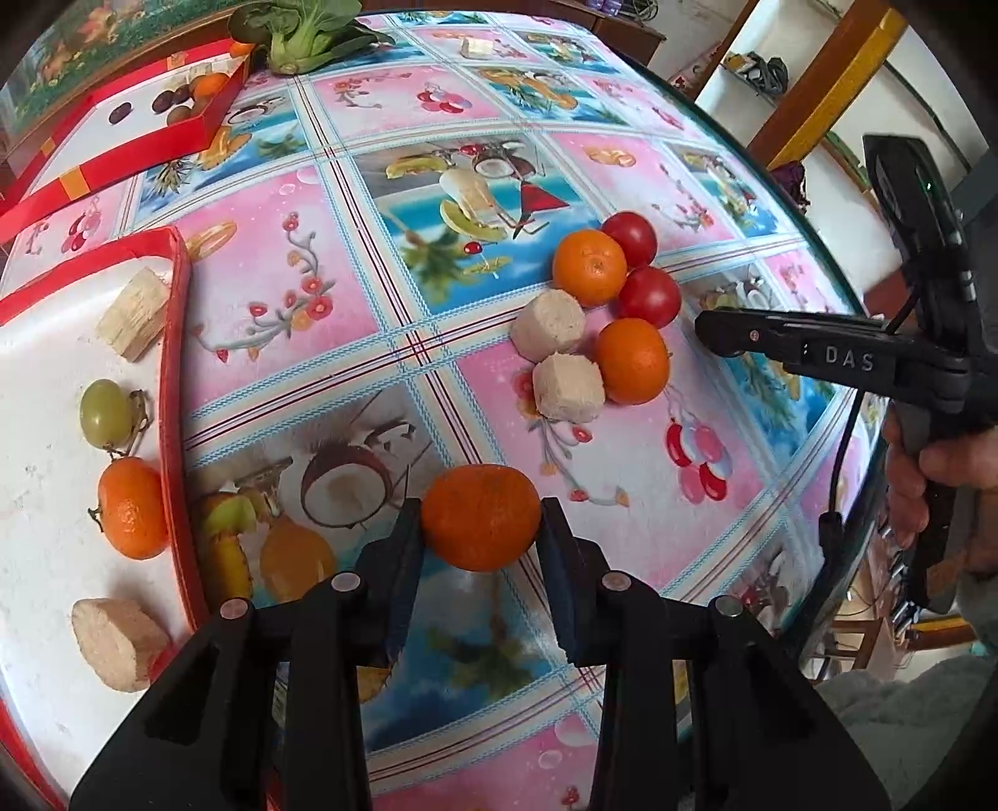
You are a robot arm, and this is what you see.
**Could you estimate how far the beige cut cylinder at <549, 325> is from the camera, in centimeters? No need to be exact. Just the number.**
14

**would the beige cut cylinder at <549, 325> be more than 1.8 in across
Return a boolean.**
False

